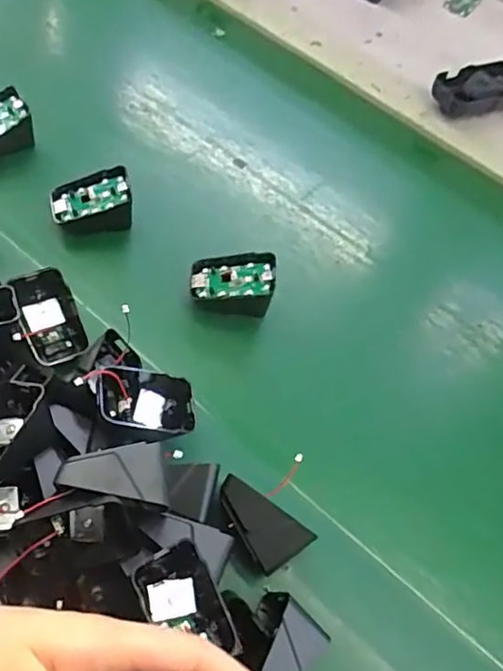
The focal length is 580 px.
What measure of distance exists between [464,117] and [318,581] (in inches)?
20.34

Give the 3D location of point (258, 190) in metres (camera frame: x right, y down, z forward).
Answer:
(0.003, -0.135, 0.592)

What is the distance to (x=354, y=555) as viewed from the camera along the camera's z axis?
401 millimetres

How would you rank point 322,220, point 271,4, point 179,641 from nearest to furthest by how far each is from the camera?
1. point 179,641
2. point 322,220
3. point 271,4

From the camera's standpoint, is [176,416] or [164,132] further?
[164,132]

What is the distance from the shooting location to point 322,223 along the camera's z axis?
58.6 cm

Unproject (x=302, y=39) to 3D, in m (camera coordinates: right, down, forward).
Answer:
(0.053, -0.330, 0.736)

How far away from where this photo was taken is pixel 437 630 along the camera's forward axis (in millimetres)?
385

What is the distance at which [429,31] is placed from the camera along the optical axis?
78.2 cm

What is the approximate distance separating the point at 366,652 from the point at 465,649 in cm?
6.5

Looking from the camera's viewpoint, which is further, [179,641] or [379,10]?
[379,10]

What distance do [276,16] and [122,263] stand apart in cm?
40.9

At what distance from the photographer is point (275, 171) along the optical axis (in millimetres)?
602

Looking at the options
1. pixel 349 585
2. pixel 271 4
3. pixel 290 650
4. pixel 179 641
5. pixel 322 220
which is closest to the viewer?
pixel 179 641

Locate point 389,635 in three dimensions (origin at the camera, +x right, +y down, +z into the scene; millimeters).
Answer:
(94, 204, 382)

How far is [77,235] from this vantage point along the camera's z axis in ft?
1.69

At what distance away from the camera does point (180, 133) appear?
0.61 m

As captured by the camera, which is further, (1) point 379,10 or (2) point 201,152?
(1) point 379,10

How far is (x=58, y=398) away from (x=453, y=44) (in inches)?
25.65

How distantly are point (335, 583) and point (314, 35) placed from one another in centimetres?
62.3

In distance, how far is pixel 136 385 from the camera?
1.296 ft

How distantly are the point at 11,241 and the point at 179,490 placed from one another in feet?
0.95

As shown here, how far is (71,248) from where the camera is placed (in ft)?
1.69
